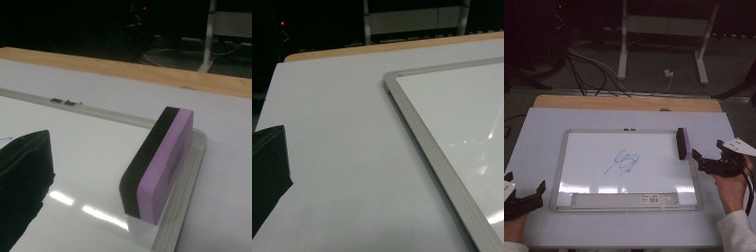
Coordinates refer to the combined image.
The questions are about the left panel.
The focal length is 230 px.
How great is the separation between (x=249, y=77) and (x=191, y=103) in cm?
142.7

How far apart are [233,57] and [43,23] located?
1.39 meters

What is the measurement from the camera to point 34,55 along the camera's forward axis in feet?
1.93

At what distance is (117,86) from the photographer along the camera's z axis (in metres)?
0.39

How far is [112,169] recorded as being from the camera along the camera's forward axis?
248 mm

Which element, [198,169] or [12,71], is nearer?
[198,169]

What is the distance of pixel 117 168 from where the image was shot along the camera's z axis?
0.25 metres

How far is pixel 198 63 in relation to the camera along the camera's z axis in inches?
67.26

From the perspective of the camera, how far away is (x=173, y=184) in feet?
0.72

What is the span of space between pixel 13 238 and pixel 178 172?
0.608 feet

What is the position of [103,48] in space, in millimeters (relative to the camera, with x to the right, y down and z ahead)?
(-150, -513, 1552)

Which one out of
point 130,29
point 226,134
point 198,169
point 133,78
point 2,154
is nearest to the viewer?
point 2,154

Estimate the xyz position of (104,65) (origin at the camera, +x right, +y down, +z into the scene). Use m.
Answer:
(-0.047, -0.131, 0.508)

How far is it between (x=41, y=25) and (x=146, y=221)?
5.068 ft

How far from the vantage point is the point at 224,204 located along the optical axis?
21.1 cm

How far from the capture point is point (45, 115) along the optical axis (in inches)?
13.21

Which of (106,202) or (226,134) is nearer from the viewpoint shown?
(106,202)
